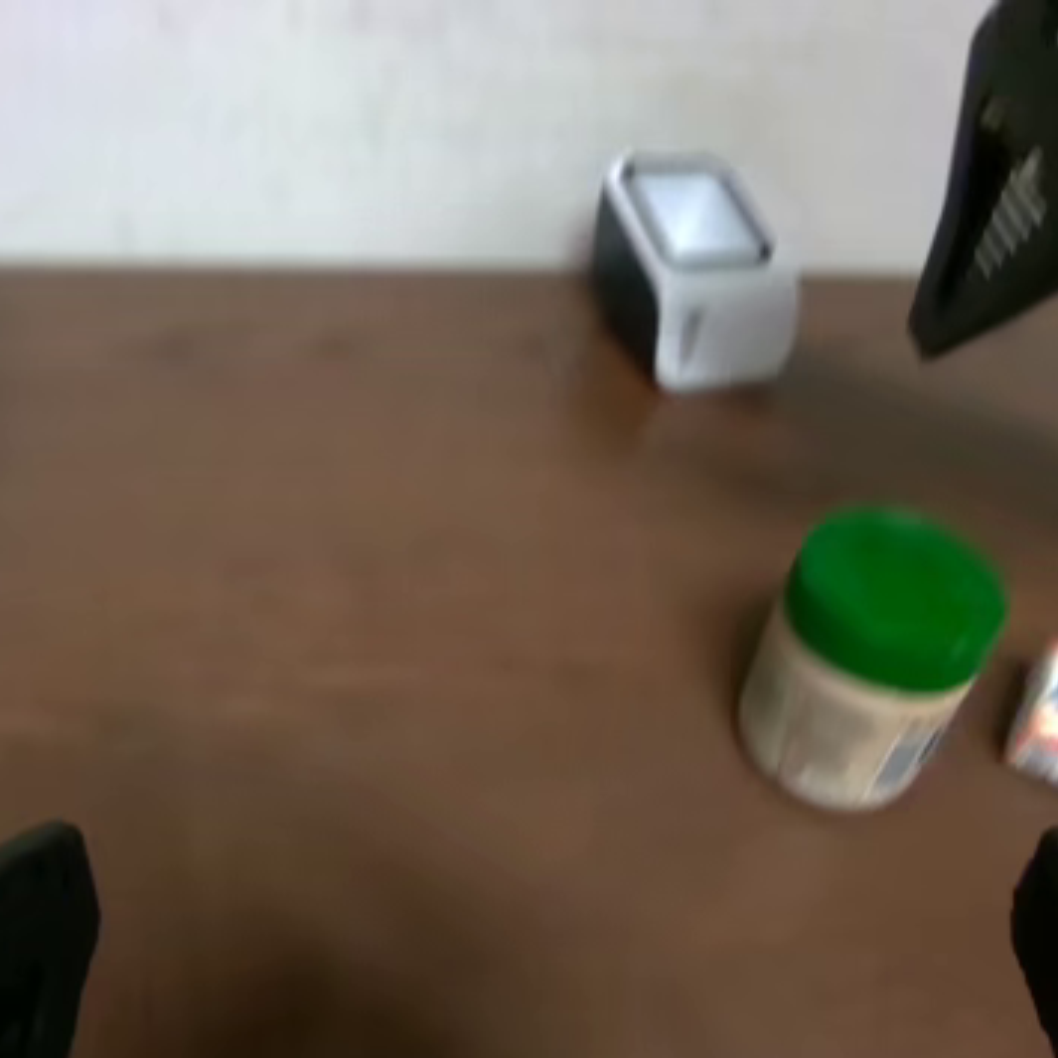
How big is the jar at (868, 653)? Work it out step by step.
Actual span ≈ 9.9 cm
Endpoints: (799, 793), (932, 526)
Span in the image = √((932 − 799)² + (793 − 526)²) = 298 px
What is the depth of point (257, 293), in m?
0.555
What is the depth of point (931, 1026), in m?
0.278
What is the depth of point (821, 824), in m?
0.326
